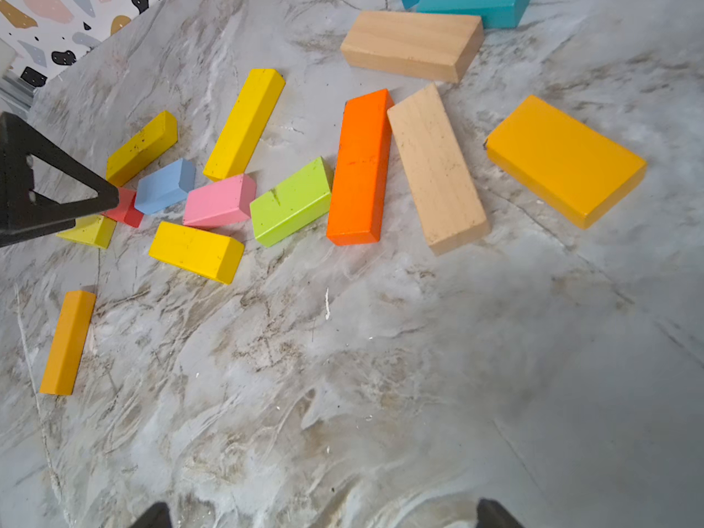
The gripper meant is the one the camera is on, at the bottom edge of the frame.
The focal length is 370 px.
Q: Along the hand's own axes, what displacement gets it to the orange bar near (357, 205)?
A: Right 0.6in, up 1.7in, forward 6.0in.
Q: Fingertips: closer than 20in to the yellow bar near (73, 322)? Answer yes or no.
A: Yes.
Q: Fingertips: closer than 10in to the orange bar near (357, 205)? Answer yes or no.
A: Yes.
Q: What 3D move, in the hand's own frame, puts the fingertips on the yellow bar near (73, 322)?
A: Left 9.2in, down 2.9in, forward 9.3in.
